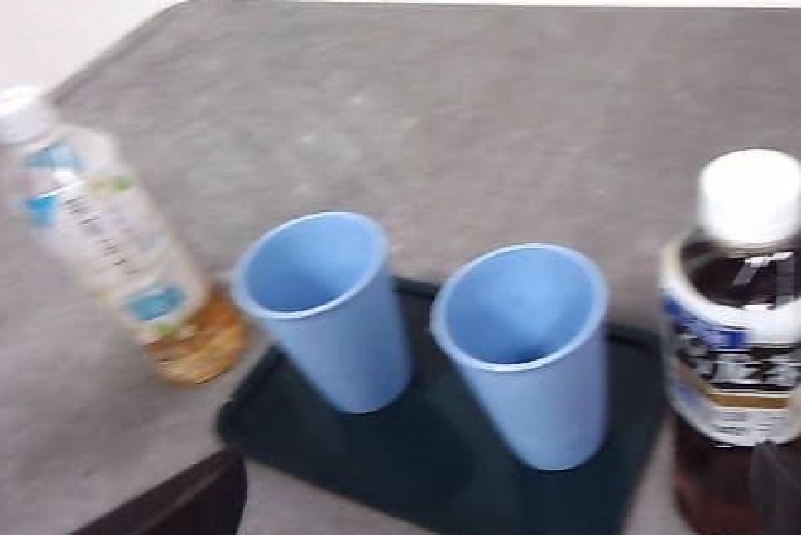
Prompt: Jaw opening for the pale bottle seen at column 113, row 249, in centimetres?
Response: That'd be about 6.0cm.

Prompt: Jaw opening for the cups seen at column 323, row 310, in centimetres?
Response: That'd be about 7.4cm.

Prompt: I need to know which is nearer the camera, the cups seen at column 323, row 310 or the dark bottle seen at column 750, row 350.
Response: It's the dark bottle.

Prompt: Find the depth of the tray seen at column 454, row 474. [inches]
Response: I'd say 16.7in.

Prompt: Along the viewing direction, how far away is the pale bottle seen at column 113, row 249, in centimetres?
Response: Maybe 42.3cm.

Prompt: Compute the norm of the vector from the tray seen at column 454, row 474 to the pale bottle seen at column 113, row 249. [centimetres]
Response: approx 23.1cm

